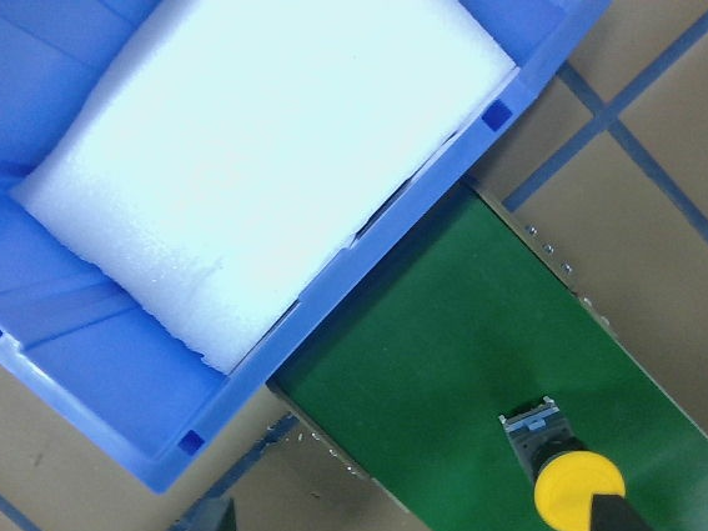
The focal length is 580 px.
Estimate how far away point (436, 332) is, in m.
0.30
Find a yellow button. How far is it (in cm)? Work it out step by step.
Pixel: (577, 475)
Edge pixels: (546, 522), (605, 458)
Apparent span = √((605 - 546)² + (522 - 458)²) = 87 px
Real span ≈ 3.5 cm
Depth = focal length · real span / apparent span = 580 · 3.5 / 87 = 23.3 cm
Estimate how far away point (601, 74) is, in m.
0.35
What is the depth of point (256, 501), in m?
0.41
